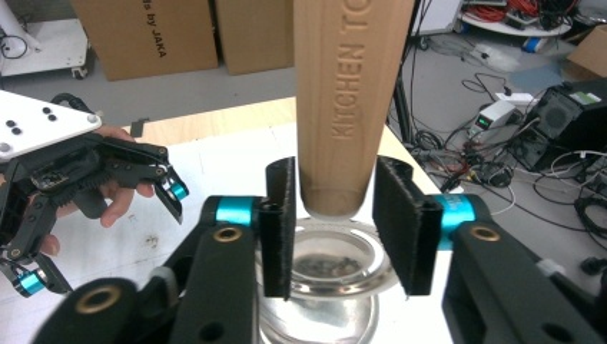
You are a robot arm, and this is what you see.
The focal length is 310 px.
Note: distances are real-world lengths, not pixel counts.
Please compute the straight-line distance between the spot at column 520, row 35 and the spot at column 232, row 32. About 1.91 metres apart.
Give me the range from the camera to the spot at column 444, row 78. Close to 1.91 metres.
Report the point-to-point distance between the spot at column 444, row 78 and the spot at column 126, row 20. Around 1.84 metres, point to point.
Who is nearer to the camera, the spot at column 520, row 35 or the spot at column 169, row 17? The closer one is the spot at column 169, row 17.
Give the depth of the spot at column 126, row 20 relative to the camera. It's roughly 1.63 metres from the lens.
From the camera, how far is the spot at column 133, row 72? Close to 1.83 metres.
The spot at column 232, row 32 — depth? Around 1.74 metres.
